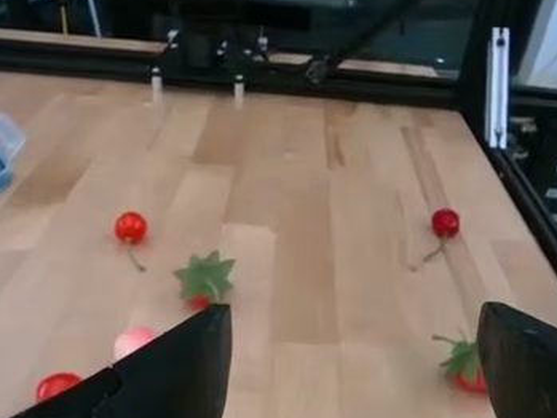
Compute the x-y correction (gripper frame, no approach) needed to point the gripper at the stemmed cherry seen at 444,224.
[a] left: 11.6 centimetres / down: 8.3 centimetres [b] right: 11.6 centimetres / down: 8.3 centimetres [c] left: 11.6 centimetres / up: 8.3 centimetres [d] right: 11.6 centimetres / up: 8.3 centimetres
b
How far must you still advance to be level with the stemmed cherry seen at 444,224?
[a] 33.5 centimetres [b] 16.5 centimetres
a
